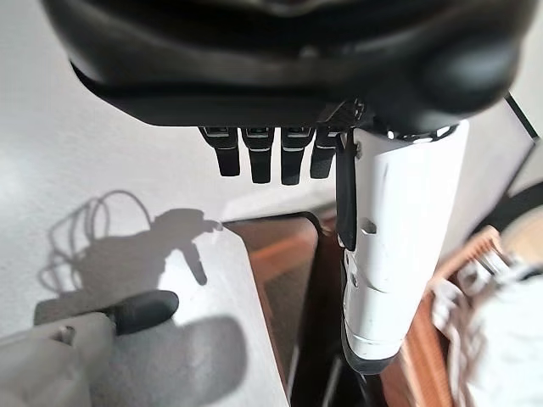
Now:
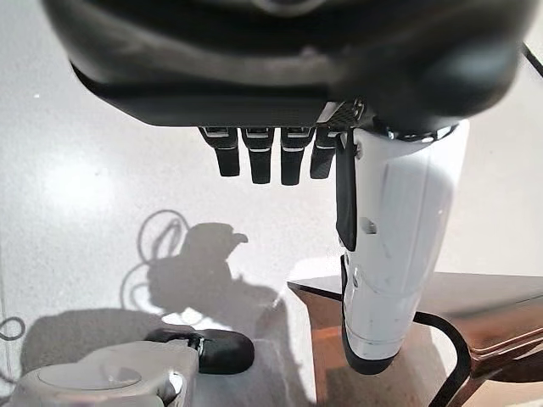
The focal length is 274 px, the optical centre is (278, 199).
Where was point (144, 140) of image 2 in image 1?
[22, 110]
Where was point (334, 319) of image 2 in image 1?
[262, 237]
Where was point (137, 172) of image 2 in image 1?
[27, 147]
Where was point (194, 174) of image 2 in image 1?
[93, 137]
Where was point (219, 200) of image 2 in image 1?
[129, 158]
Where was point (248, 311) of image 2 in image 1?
[185, 250]
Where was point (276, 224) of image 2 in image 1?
[193, 170]
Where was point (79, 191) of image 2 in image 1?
out of view
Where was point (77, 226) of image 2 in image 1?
out of view
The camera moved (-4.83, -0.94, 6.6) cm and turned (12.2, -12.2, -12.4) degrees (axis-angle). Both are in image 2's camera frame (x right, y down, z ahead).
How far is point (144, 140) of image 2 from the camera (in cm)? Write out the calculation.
In image 1: (22, 110)
Lens distortion: small
With the camera's turn undone = (22, 110) rotated by (-12.2, 12.2, 12.4) degrees = (138, 142)
Parallax in x = 138 - 144 = -6 px, too small to triangulate
Depth ≈ 58.2 cm
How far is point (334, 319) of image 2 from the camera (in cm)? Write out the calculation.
In image 1: (262, 237)
Lens distortion: small
With the camera's turn undone = (262, 237) rotated by (-12.2, 12.2, 12.4) degrees = (306, 301)
Parallax in x = 306 - 334 = -28 px
Pixels from centre = 306 - 278 = 28 px
Depth = (focal length × move right - pixels from centre × move ahead) / parallax = (274 × (-4.83) - 28 × 6.6) / (-28) = (-1323.42 - 184.8) / (-28) = -1508.22 / (-28) = 53.9 cm
